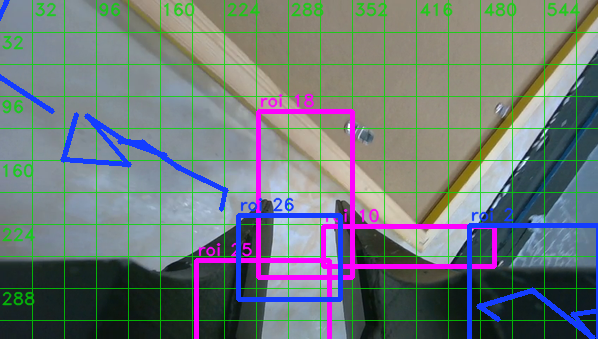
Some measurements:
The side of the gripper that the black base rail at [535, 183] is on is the right.
